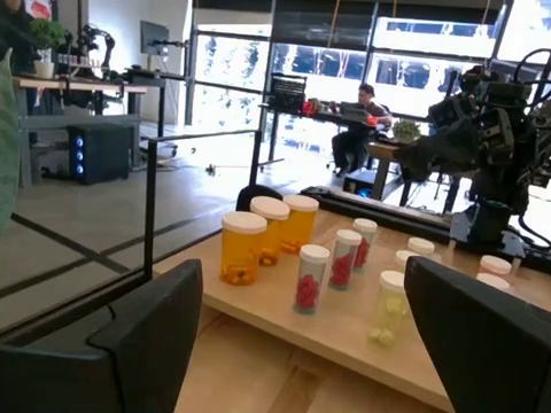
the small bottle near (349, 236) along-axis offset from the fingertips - 25.2cm.
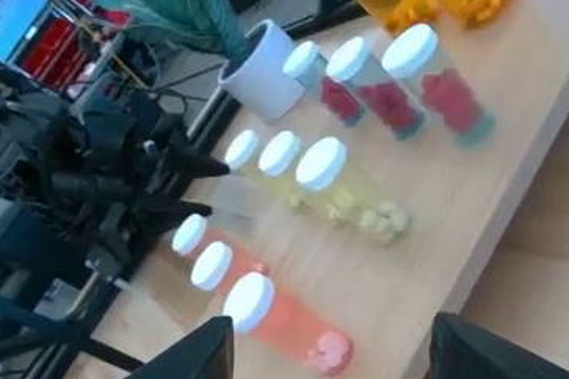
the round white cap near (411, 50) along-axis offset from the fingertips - 15.6cm.
